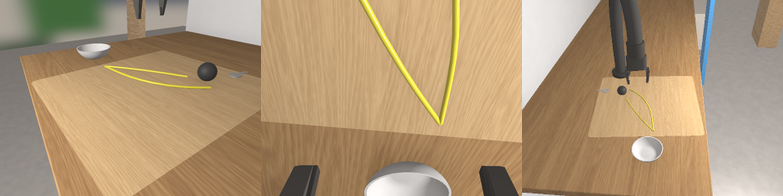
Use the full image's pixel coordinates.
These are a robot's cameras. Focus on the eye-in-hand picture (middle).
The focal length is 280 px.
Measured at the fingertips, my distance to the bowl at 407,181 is 11.2 inches.
